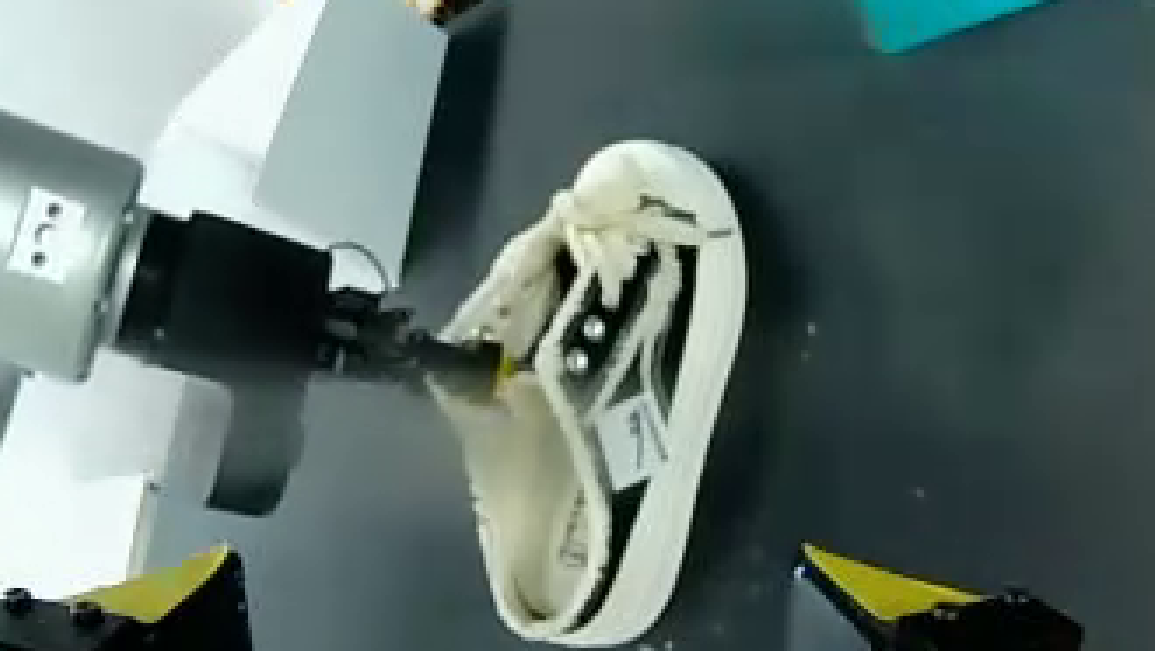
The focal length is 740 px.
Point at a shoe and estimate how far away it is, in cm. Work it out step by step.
Location: (614, 299)
Opposite edges: (514, 627), (641, 143)
Apparent span = sqrt((641 - 514)**2 + (627 - 143)**2) = 500 px
Physical span ~ 24.4 cm
Distance = focal length * physical span / apparent span = 740 * 24.4 / 500 = 36.1 cm
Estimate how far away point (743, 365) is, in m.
0.344
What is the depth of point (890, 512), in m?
0.266
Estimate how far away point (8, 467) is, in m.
1.288
